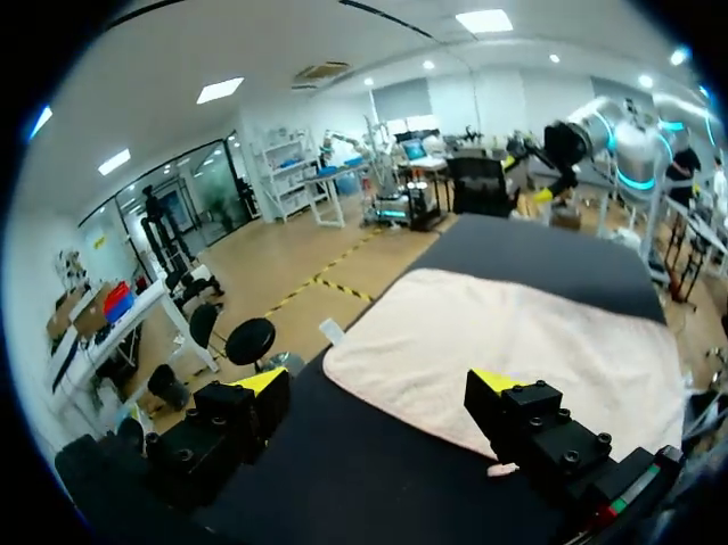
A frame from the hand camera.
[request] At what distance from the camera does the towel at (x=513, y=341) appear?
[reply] 32.3 cm
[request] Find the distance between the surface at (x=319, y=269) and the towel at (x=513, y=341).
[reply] 195.1 cm
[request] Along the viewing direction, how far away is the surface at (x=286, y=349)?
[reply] 140.9 cm
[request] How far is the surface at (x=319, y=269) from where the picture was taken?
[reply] 216.0 cm
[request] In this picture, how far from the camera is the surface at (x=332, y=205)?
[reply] 366.8 cm
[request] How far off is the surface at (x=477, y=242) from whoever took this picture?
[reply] 61.0 cm
